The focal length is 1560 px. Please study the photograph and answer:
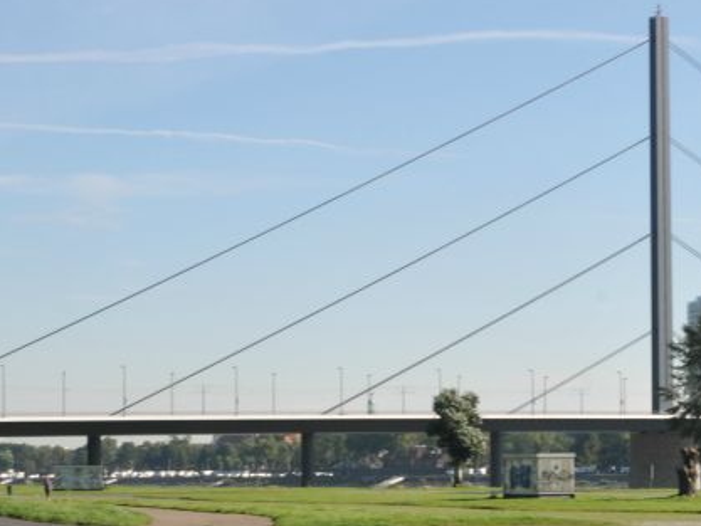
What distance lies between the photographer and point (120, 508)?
6251 cm

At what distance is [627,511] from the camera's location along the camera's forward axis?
62.2m

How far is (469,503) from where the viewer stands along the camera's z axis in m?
75.1

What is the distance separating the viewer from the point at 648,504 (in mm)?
72228
